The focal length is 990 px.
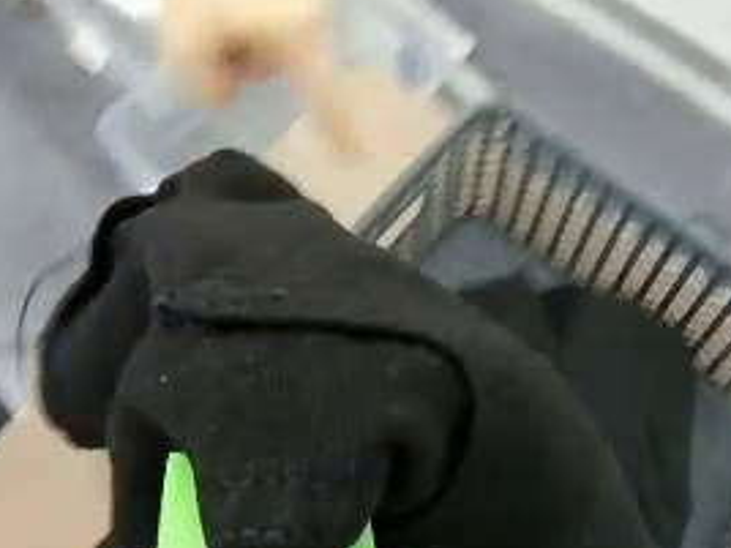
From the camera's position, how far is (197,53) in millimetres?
451

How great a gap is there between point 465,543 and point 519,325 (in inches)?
15.55

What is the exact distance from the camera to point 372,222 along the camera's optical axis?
582mm

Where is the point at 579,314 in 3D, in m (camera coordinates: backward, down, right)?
(-0.545, 0.024, 0.120)

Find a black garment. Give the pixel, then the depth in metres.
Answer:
(301, 415), 0.128 metres

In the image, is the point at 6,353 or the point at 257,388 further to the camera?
the point at 6,353

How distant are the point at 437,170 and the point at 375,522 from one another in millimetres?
497

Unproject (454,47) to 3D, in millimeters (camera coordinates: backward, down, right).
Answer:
(-1875, -435, 177)

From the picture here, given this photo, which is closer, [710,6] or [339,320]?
[339,320]

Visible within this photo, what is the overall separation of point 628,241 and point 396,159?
20.3 centimetres

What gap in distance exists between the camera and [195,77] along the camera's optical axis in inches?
18.13

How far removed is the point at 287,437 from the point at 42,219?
1.708 meters

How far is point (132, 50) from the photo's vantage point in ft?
5.799

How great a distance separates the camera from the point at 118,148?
1609 mm

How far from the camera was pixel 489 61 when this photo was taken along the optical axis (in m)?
1.904

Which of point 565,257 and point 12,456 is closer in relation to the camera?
point 12,456

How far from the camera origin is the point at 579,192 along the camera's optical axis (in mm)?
622

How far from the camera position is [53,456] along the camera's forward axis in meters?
0.634
